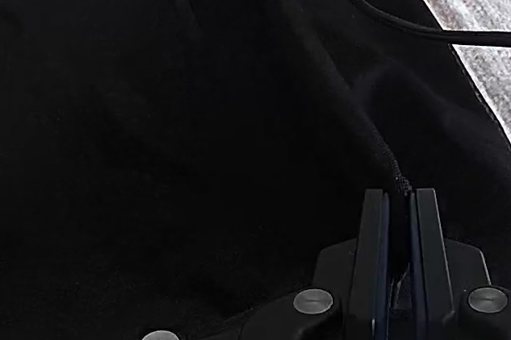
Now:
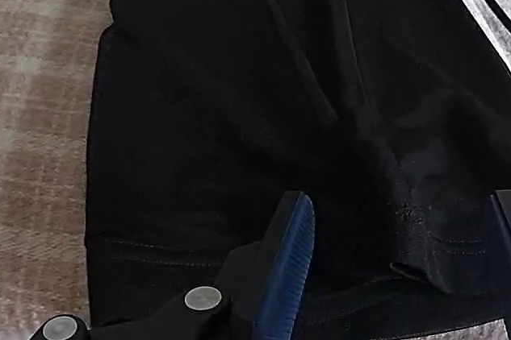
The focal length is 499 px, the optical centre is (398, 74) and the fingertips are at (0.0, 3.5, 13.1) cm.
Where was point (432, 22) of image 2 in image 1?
out of view
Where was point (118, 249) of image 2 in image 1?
out of view
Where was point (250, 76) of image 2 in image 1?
[139, 56]
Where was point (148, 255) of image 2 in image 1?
[4, 267]
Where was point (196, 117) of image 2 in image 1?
[71, 104]
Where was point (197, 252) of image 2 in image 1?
[57, 265]
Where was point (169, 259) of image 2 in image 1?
[26, 273]
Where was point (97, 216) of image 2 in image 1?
out of view
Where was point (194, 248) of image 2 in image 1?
[54, 260]
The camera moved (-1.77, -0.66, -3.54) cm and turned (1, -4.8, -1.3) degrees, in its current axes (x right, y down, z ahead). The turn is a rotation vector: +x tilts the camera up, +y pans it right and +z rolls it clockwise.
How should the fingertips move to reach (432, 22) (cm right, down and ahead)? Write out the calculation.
Same point in image 1: out of view, so can't triangulate
Estimated depth ≈ 29.4 cm
Right of the camera = (x − centre x) × depth ÷ focal length = (432 − 398) × 29.4 ÷ 499 = 2.0 cm
Down from the camera = (y − centre y) × depth ÷ focal length = (22 − 74) × 29.4 ÷ 499 = -3.1 cm
Offset = (right, down, depth) − fingertips = (2.0, -3.1, 29.4) − (0.0, 3.5, 13.1) = (2.0, -6.6, 16.3) cm
Between the fingers? no
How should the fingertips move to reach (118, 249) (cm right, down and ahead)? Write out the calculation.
Same point in image 1: out of view, so can't triangulate
Estimated depth ≈ 13.0 cm
Right of the camera ≈ -8.7 cm
Down from the camera ≈ 5.4 cm
Offset = (right, down, depth) − fingertips = (-8.7, 5.4, 13.0) − (0.0, 3.5, 13.1) = (-8.7, 1.9, -0.1) cm
Between the fingers? no
